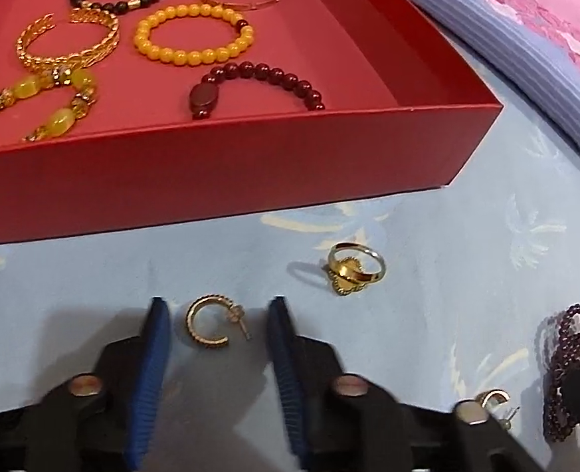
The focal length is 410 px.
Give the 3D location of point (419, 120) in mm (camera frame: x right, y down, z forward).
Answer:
(44, -37, 127)

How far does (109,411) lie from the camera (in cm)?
7.1

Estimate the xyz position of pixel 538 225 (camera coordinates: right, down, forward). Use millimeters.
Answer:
(129, -3, 183)

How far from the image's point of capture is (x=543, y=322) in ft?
0.506

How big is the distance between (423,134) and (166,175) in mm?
88

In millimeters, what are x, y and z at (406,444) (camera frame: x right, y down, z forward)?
(23, 38, 66)

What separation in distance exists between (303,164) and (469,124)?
2.60 inches

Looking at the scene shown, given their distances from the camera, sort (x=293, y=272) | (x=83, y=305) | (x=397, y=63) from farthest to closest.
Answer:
(x=397, y=63) → (x=293, y=272) → (x=83, y=305)

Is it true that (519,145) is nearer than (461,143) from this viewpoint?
No

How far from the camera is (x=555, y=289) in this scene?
0.540 feet

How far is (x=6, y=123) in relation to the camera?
0.477 feet

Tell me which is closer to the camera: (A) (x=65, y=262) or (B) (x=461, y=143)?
(A) (x=65, y=262)

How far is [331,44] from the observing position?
0.722ft

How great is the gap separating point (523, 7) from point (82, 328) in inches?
14.94

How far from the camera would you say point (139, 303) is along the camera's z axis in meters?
0.124

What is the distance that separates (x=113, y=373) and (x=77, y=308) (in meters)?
0.047

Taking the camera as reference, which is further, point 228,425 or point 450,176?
point 450,176

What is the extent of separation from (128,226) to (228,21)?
14.9 centimetres

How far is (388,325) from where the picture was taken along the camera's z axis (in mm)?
140

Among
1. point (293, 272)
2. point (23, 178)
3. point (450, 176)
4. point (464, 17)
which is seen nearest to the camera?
point (23, 178)

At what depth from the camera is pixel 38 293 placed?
0.116 meters

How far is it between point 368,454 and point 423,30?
175mm

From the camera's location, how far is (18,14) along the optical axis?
0.188 meters
